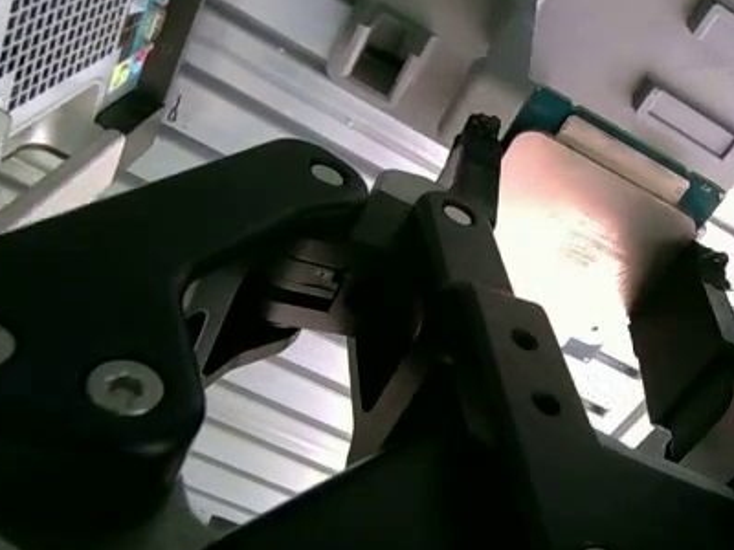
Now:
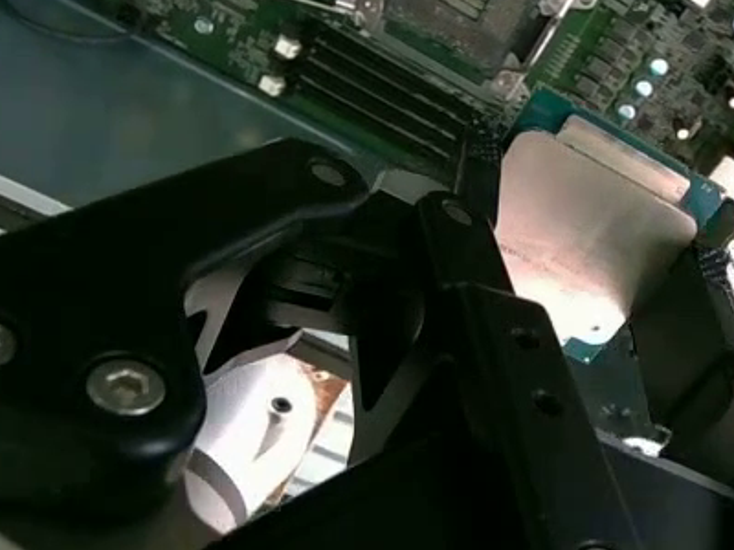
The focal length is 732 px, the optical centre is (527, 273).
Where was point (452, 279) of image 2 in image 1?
on the gripper
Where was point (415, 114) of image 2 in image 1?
out of view
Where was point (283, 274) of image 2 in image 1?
on the gripper
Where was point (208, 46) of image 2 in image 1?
out of view
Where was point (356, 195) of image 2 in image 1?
on the gripper
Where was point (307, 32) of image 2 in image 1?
out of view
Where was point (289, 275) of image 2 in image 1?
on the gripper
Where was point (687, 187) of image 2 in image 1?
moved
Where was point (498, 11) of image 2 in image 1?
out of view
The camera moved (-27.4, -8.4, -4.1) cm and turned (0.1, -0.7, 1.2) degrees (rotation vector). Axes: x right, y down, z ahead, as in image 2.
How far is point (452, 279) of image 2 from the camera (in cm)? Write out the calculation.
Same point in image 1: it moves with the camera, so can't triangulate
Depth by eye ≈ 9.5 cm
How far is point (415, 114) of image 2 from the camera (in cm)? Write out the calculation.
Same point in image 1: out of view, so can't triangulate
Depth by eye ≈ 35.8 cm
